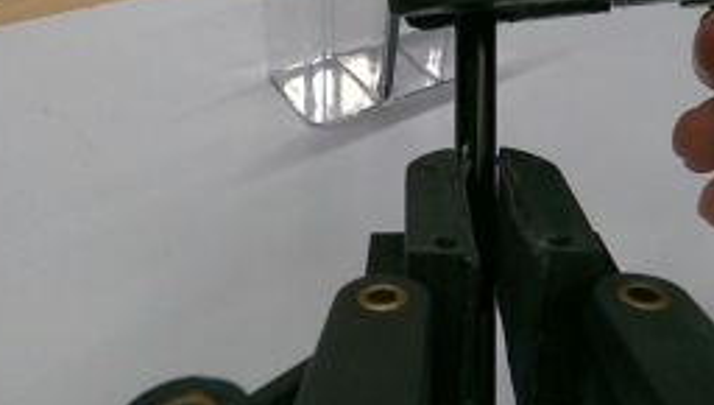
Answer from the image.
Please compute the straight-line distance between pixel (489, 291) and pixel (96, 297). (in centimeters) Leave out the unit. 19.9
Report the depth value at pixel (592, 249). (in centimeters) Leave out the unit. 7.2
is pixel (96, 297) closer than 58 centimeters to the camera yes
